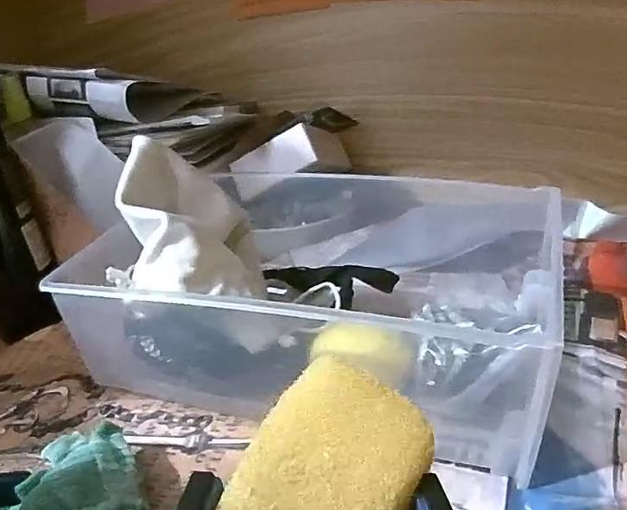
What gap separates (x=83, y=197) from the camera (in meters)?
0.387

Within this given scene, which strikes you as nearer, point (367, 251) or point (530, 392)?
point (530, 392)

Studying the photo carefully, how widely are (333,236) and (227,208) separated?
11.5cm

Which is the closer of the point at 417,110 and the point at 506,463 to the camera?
the point at 506,463

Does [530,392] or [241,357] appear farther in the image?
[241,357]

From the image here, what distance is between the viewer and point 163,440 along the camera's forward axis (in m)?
0.250

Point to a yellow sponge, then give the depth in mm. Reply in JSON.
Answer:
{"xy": [317, 505], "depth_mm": 93}

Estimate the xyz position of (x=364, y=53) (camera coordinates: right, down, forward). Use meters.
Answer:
(0.041, -0.167, 0.416)

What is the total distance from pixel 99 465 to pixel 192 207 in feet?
0.461

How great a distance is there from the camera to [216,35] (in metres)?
0.460

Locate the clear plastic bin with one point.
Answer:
(541,324)

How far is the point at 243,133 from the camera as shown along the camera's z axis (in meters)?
0.429

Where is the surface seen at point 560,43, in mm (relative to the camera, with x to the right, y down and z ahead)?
(180, -166, 347)

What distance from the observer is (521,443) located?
0.635ft

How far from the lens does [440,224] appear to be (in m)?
0.349

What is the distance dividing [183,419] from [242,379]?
48 mm

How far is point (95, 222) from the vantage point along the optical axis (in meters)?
0.386

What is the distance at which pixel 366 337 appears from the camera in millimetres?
197

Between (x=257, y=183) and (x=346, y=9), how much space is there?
0.166 metres
